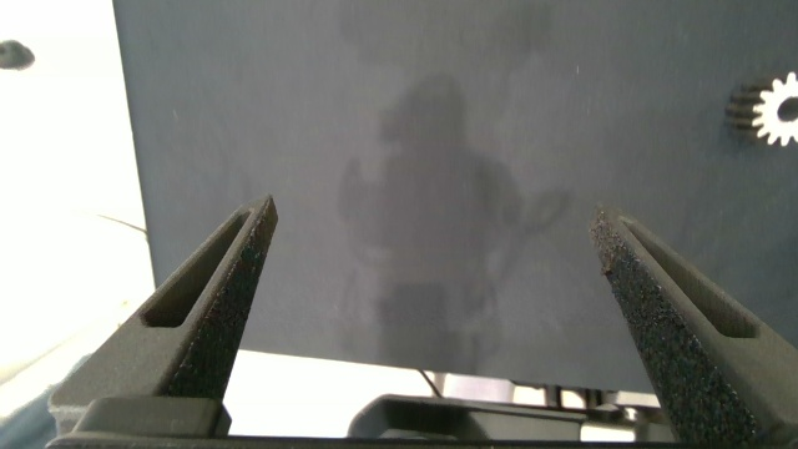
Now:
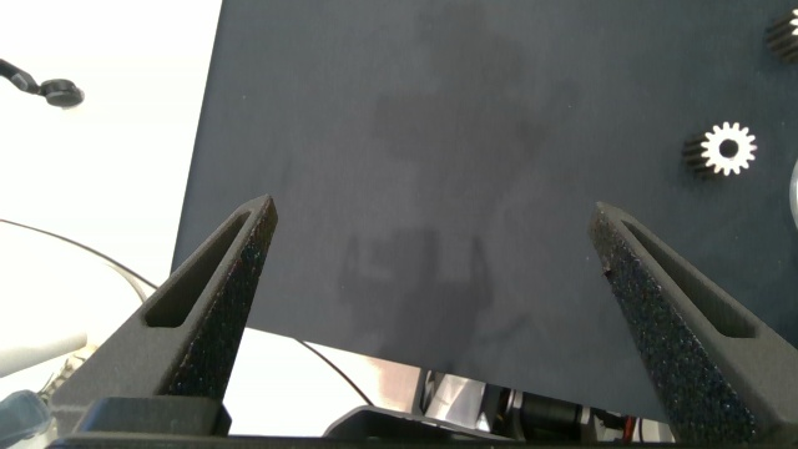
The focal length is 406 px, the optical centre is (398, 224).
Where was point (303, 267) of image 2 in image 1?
[290, 291]
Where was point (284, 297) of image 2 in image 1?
[278, 321]
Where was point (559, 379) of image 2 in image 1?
[574, 370]
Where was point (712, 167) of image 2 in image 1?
[766, 137]
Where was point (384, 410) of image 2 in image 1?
[403, 397]
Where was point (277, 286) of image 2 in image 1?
[267, 311]
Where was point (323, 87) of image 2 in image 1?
[267, 87]
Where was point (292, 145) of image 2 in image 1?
[247, 162]
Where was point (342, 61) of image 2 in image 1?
[282, 49]
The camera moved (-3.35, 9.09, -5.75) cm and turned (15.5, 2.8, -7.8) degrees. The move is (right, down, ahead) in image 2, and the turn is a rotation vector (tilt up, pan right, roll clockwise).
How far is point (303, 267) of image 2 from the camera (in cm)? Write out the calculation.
Same point in image 1: (290, 291)
Lens distortion: small
Without the rotation = (290, 291) rotated by (-15.5, -2.8, 7.8) degrees = (242, 395)
Disparity in y = 395 − 267 = 128 px
Pixels from centre = 395 − 224 = 171 px
Depth = (focal length × move down − pixels from centre × move ahead) ÷ disparity = (406 × 9.09 − 171 × (-5.75)) ÷ 128 = (3690.54 − (-983.25)) ÷ 128 = 4673.79 ÷ 128 = 36.5 cm
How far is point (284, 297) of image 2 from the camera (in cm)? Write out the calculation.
Same point in image 1: (278, 321)
Lens distortion: small
Without the rotation = (278, 321) rotated by (-15.5, -2.8, 7.8) degrees = (220, 429)
Disparity in y = 429 − 297 = 132 px
Pixels from centre = 429 − 224 = 205 px
Depth = (focal length × move down − pixels from centre × move ahead) ÷ disparity = (406 × 9.09 − 205 × (-5.75)) ÷ 132 = (3690.54 − (-1178.75)) ÷ 132 = 4869.29 ÷ 132 = 36.9 cm
